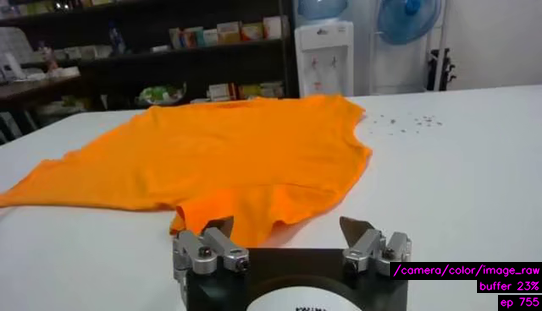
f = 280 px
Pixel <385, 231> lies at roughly 26.4 cm from the camera.
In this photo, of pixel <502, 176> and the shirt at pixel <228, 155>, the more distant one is the shirt at pixel <228, 155>.
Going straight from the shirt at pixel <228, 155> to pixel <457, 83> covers 186.2 cm.
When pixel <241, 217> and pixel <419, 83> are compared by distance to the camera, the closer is pixel <241, 217>.
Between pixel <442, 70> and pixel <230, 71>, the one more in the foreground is pixel <442, 70>.
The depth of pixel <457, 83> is 175.6 cm.
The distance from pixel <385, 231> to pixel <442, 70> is 166.4 cm.
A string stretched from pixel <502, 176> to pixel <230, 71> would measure 187.9 cm.
